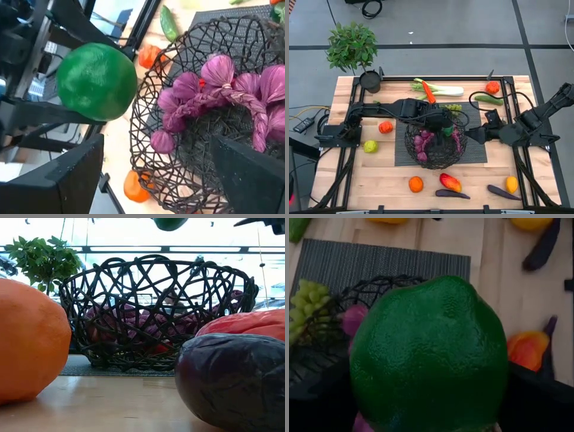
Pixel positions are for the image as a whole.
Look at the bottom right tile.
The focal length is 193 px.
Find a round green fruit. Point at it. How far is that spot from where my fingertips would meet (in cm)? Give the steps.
Where the fingertips would meet: at (426, 360), depth ~ 11.0 cm
Round green fruit: at (428, 351), depth ~ 6.3 cm
Forward = object depth - fingertip depth = 6.3 - 11.0 = -4.7 cm
Right of the fingertips ~ -0.3 cm
Down from the fingertips ~ -1.1 cm
Straight-line distance = sqrt(forward**2 + right**2 + down**2) = sqrt((-4.7)**2 + (-0.3)**2 + (-1.1)**2) = 4.8 cm
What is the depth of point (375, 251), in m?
0.41
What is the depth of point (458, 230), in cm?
41.7
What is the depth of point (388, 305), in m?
0.07
